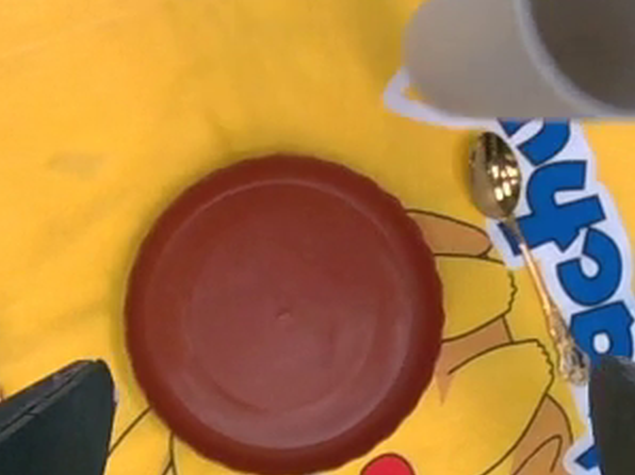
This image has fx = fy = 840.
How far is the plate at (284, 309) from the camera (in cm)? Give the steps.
Actual size ≈ 17.5 cm
Edges: (171, 428), (397, 202)
Size in the image = √((397 - 171)² + (428 - 202)²) = 320 px
Distance = focal length × actual size / size in the image = 840 × 17.5 / 320 = 45.9 cm
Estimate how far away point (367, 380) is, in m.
0.463
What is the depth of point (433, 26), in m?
0.376
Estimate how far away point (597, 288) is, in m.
0.512
